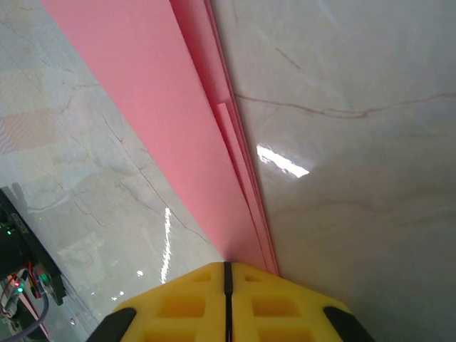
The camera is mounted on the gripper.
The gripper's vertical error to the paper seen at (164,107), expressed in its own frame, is 0.053 m up.
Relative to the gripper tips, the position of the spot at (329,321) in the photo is lower.
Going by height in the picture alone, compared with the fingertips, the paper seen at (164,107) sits higher.
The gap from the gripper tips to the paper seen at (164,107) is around 0.059 m.
